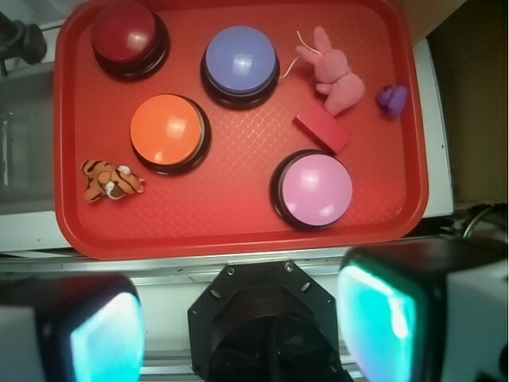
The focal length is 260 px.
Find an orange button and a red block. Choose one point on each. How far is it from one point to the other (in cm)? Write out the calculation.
Orange button: pixel (167, 129), depth ~ 25.1 cm
Red block: pixel (322, 127), depth ~ 27.3 cm
Difference across the image ~ 15.6 cm
Depth difference = 27.3 - 25.1 = 2.2 cm
Straight-line distance = sqrt(difference across the image**2 + depth difference**2) = sqrt(15.6**2 + 2.2**2) = 15.8 cm
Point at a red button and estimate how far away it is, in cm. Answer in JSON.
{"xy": [123, 29], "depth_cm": 25.3}
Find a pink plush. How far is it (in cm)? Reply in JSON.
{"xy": [338, 76], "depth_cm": 25.8}
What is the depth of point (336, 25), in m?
0.29
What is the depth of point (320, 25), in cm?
29.3
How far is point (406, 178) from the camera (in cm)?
28.9
